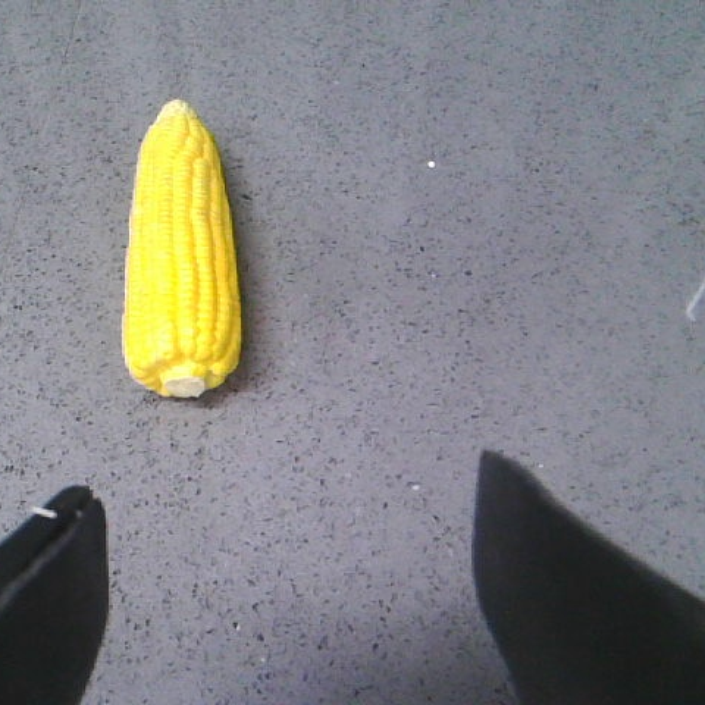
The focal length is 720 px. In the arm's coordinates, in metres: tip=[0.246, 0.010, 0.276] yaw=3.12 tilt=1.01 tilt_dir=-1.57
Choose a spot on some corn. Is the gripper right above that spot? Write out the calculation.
Corn: at (182, 329)
Where the gripper would land: below the image
Offset right in the image ~ -0.050 m
Offset up in the image ~ 0.137 m
Image right, in the arm's axes = (cos(yaw), sin(yaw)) = (cos(3.12), sin(3.12)) = (-1.000, 0.022)
Image up, in the arm's axes = (-sin(yaw), cos(yaw)) = (-0.022, -1.000)
Move = offset right * image right + offset up * image up = -0.050 * (-1.000, 0.022) + 0.137 * (-0.022, -1.000) = (0.047, -0.138) m
Target = tip + move = (0.246, 0.010) + (0.047, -0.138) = (0.293, -0.128) m
Distance to move = sqrt(0.047**2 + (-0.138)**2) = 0.146 m
Lined up (within 0.02 m)? 0.146 >= 0.02, so no
